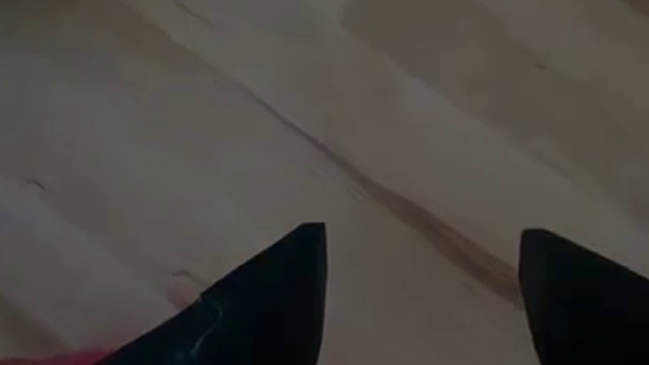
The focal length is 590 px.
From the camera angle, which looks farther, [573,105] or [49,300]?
[49,300]

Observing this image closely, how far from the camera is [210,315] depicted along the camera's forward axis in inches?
2.84

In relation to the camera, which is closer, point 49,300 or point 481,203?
point 481,203

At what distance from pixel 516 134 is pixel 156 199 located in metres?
0.157

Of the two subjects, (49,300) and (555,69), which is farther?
(49,300)

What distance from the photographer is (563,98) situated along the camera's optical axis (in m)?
0.240

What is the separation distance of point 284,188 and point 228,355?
0.193 meters

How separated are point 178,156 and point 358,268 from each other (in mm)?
92

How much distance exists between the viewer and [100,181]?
0.873 feet

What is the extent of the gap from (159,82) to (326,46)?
2.96 inches

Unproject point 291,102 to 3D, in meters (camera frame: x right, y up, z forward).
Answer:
(-0.014, 0.035, 0.256)

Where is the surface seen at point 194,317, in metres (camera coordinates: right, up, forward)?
(-0.015, -0.016, 0.073)

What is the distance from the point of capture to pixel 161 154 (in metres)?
0.263

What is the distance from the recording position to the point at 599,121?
23.7 cm

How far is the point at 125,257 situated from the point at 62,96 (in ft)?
0.254

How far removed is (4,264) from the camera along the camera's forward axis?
270mm

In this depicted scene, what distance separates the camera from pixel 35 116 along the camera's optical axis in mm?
271

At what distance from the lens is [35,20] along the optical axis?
0.895 feet

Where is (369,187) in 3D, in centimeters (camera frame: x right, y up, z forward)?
(2.0, -0.2, 25.0)

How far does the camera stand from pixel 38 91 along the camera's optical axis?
0.271 m
